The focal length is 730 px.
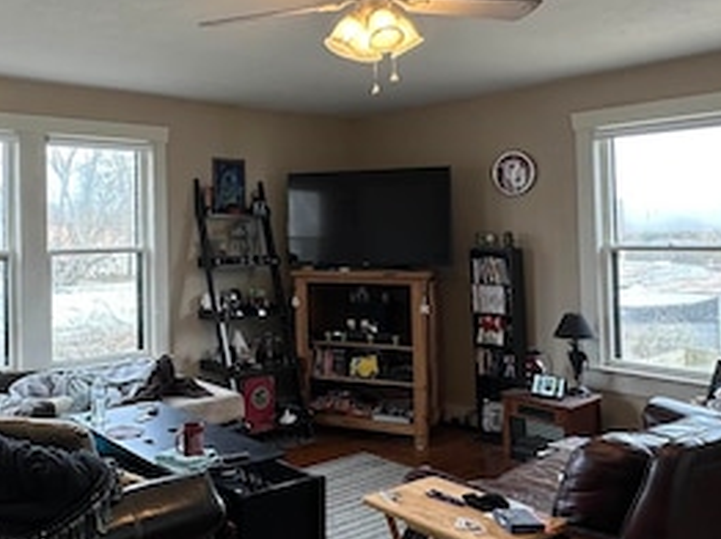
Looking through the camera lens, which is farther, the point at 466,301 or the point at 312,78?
the point at 466,301

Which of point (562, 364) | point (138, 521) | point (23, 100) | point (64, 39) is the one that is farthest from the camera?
point (562, 364)

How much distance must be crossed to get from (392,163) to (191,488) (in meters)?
4.28

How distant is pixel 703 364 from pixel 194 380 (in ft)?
10.3

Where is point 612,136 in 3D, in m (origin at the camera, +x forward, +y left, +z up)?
(5.18, -1.57, 0.91)

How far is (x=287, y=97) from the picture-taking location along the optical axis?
5.36 m

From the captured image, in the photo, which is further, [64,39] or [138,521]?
[64,39]

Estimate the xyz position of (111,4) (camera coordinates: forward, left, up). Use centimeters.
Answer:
(294, 110, 117)

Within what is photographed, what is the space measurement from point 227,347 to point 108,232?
126cm

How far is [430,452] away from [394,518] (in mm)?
2966

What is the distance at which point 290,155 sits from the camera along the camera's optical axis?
6.05 m

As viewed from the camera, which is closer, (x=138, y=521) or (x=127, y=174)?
(x=138, y=521)

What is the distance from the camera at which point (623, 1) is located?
3455mm

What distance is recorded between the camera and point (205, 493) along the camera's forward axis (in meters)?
2.48

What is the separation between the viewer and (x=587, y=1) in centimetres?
341

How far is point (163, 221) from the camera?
5139 mm

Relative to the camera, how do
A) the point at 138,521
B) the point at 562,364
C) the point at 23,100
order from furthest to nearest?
the point at 562,364 > the point at 23,100 > the point at 138,521

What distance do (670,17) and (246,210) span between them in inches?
123

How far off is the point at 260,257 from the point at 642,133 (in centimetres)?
278

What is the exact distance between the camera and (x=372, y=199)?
19.1 ft

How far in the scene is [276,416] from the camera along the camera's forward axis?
5.53 metres

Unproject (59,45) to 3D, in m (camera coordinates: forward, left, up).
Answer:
(3.52, 1.60, 1.19)

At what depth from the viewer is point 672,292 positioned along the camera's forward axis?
5040 mm
